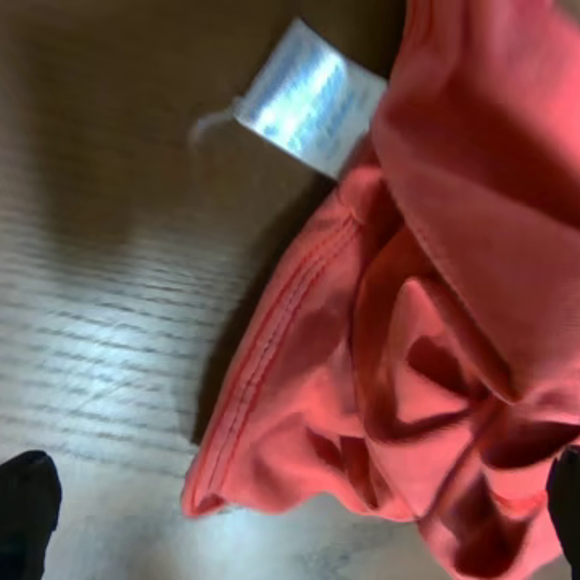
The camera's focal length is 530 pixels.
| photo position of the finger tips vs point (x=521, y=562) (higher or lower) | Higher. |
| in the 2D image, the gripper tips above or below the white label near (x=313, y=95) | Below. |
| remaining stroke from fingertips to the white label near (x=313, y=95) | 3.8 inches. |
